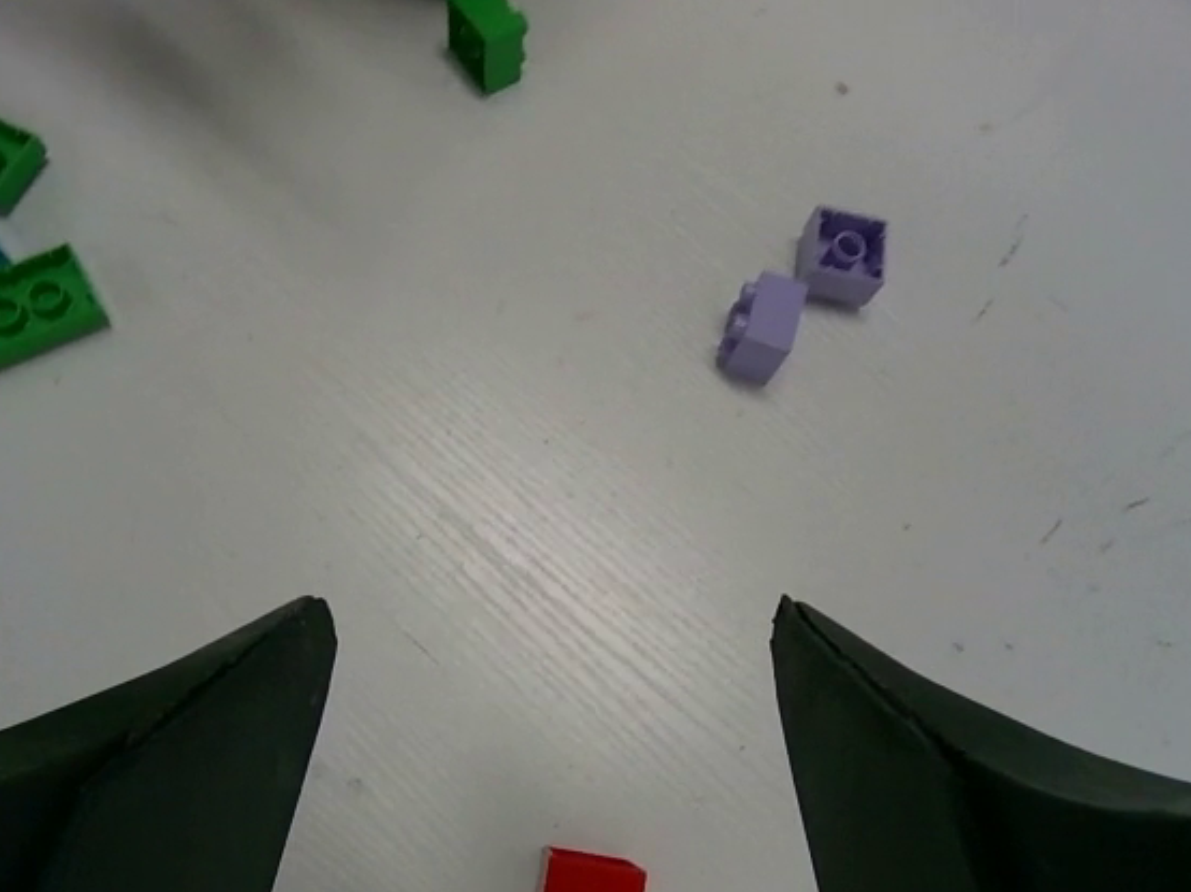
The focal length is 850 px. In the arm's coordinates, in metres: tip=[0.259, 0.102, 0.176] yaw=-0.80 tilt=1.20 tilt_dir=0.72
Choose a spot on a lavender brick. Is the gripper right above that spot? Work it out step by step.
Lavender brick: at (762, 325)
Spot straight below the gripper: (510, 706)
Error right in the picture ~ 0.090 m
Error up in the picture ~ 0.143 m
Picture right, in the arm's axes = (cos(yaw), sin(yaw)) = (cos(-0.80), sin(-0.80)) = (0.697, -0.717)
Picture up, in the arm's axes = (-sin(yaw), cos(yaw)) = (0.717, 0.697)
Move = error right * picture right + error up * picture up = 0.090 * (0.697, -0.717) + 0.143 * (0.717, 0.697) = (0.165, 0.035) m
New position = tip + move = (0.259, 0.102) + (0.165, 0.035) = (0.424, 0.137) m
Length of the move = sqrt(0.165**2 + 0.035**2) = 0.169 m
Lined up (within 0.02 m)? 0.169 >= 0.02, so no
